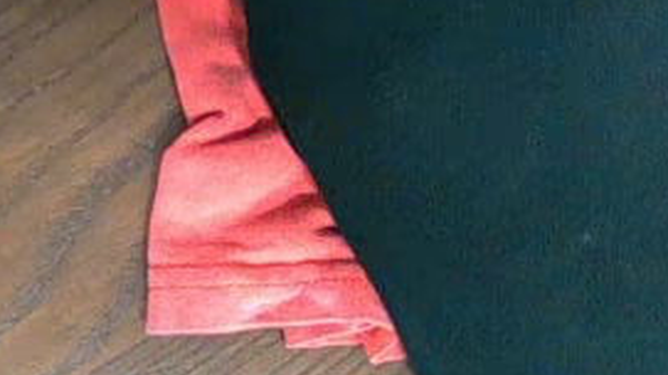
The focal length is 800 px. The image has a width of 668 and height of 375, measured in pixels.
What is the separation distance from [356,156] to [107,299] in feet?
0.264

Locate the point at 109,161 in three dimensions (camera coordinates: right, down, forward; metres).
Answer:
(-0.062, -0.007, 0.216)

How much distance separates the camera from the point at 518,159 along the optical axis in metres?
0.248

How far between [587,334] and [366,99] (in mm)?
97

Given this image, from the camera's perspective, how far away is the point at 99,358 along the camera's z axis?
0.209 m

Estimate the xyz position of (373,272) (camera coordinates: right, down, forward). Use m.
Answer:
(0.010, 0.024, 0.231)

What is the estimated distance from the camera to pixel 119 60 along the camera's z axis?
21.9 centimetres

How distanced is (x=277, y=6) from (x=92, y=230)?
0.081 m

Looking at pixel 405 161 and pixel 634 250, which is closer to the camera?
pixel 405 161

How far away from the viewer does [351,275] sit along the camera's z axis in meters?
0.230

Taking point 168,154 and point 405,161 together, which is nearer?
point 168,154

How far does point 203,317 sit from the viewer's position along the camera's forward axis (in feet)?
0.711

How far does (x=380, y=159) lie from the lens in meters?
0.235

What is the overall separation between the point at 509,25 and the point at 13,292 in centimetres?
16.2

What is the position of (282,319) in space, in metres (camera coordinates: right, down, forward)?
(-0.015, 0.037, 0.223)

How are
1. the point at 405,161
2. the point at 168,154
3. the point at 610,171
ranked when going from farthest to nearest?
1. the point at 610,171
2. the point at 405,161
3. the point at 168,154

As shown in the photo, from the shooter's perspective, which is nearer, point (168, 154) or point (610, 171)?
point (168, 154)

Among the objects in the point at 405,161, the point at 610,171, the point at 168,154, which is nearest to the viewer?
the point at 168,154

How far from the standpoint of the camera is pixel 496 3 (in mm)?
250

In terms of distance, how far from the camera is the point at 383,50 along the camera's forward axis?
0.780ft

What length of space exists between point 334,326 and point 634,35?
12.8 centimetres

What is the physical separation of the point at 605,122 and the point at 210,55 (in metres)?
0.121

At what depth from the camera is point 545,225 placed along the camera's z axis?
249 mm
